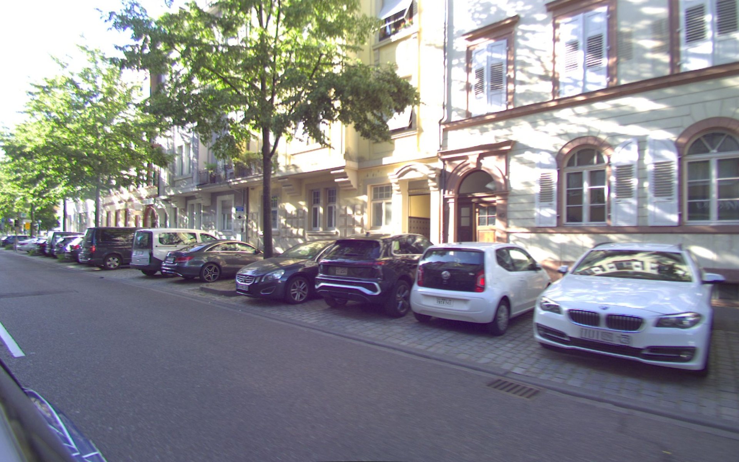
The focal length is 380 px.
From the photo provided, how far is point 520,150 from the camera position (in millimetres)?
11570

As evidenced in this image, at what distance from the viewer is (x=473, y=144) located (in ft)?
40.4

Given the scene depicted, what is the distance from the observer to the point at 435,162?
1351 cm

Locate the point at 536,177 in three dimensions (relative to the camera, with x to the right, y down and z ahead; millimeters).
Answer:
(5023, -1467, 11161)

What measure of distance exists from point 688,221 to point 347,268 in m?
8.29

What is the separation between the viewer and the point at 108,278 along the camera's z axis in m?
14.4

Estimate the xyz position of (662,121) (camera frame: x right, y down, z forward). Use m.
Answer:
(7.26, -2.55, 9.32)

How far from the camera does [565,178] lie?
1090cm

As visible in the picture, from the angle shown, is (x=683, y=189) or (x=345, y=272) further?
(x=683, y=189)

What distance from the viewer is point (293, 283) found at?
28.1 ft

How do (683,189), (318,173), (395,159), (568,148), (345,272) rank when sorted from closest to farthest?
(345,272)
(683,189)
(568,148)
(395,159)
(318,173)

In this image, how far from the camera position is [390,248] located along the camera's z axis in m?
7.27

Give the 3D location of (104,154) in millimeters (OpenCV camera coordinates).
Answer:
(-14318, -4050, 21178)

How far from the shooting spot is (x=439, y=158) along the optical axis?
13293 millimetres

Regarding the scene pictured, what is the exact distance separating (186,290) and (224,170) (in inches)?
477

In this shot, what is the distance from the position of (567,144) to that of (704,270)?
636 centimetres

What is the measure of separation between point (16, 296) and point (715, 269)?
47.2ft

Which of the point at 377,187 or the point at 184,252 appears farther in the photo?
the point at 377,187

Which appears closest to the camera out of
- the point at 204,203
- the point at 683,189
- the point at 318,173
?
the point at 683,189

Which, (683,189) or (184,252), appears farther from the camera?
(184,252)

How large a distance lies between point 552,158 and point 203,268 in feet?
36.8

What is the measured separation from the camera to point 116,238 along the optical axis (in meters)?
17.7

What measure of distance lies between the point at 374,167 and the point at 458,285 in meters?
9.84
